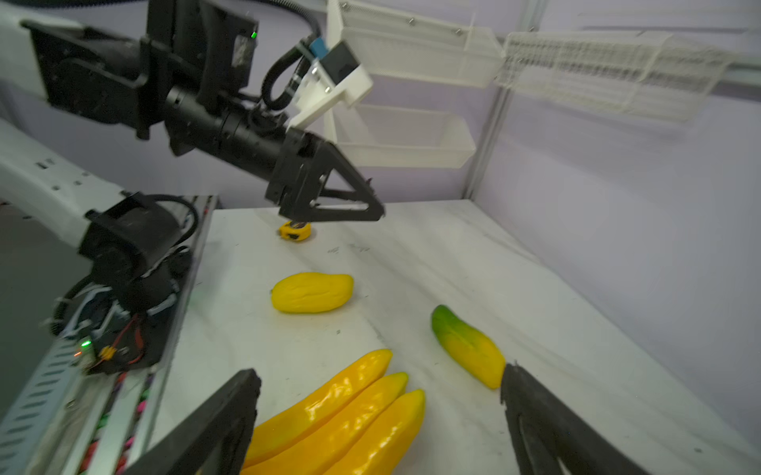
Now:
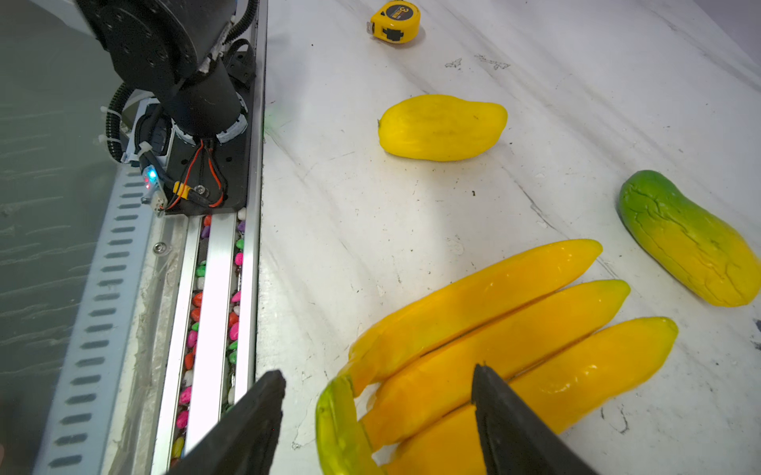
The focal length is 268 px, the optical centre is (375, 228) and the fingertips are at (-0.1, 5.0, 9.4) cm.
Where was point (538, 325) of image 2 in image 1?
[354, 411]
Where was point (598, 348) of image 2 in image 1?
[386, 418]
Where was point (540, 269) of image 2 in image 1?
[357, 372]
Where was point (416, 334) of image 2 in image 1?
[272, 438]
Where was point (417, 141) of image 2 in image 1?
[295, 301]
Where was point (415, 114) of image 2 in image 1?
[292, 284]
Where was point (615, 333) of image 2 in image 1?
[395, 405]
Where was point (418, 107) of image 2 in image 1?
[294, 280]
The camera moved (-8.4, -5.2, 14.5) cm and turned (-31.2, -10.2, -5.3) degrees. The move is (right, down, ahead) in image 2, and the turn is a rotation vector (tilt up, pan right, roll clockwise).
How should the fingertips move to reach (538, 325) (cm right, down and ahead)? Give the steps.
Match in image 1: (354, 411)
Lens distortion: small
Without the rotation = (354, 411) rotated by (31.2, 10.2, 5.3) degrees = (395, 242)
Disparity in x = 395 - 538 = -143 px
Pixels from centre = 395 - 375 = 20 px
Depth = (focal length * move right - pixels from centre * move ahead) / disparity = (268 * (-8.4) - 20 * 14.5) / (-143) = (-2251.2 - 290) / (-143) = -2541.2 / (-143) = 17.8 cm
Right of the camera ≈ 10.8 cm
Down from the camera ≈ 6.0 cm
Offset = (right, down, depth) - fingertips = (10.8, 6.0, 17.8) - (-0.1, 5.0, 9.4) = (10.9, 1.0, 8.4) cm
Between the fingers? no
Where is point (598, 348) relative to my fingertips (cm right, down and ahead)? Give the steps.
Match in image 1: (386, 418)
Lens distortion: small
Without the rotation = (386, 418) rotated by (31.2, 10.2, 5.3) degrees = (420, 251)
Disparity in x = 420 - 598 = -178 px
Pixels from centre = 420 - 375 = 45 px
Depth = (focal length * move right - pixels from centre * move ahead) / disparity = (268 * (-8.4) - 45 * 14.5) / (-178) = (-2251.2 - 652.5) / (-178) = -2903.7 / (-178) = 16.3 cm
Right of the camera ≈ 13.6 cm
Down from the camera ≈ 6.8 cm
Offset = (right, down, depth) - fingertips = (13.6, 6.8, 16.3) - (-0.1, 5.0, 9.4) = (13.7, 1.8, 6.9) cm
Between the fingers? no
